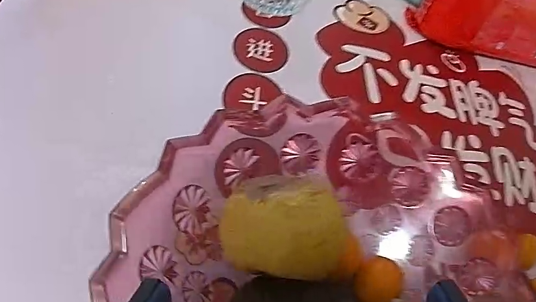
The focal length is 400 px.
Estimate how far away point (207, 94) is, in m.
0.337
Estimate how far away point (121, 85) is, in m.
0.317
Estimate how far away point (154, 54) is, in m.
0.343
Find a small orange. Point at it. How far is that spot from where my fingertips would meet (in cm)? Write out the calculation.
Where the fingertips would meet: pixel (293, 286), depth ≈ 13.1 cm
Small orange: pixel (381, 278), depth ≈ 25.1 cm
Ahead = object depth − fingertip depth = 25.1 − 13.1 = 12.0 cm
Right of the fingertips ≈ 5.7 cm
Down from the fingertips ≈ 2.8 cm
Total distance = √(ahead² + right² + down²) = √(12.0² + 5.7² + 2.8²) = 13.6 cm
